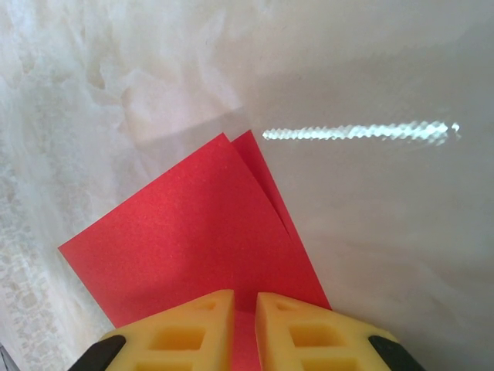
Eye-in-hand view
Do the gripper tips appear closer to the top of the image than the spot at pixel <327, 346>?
Yes.
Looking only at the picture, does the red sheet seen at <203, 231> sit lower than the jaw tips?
No.
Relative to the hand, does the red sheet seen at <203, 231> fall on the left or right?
Left.
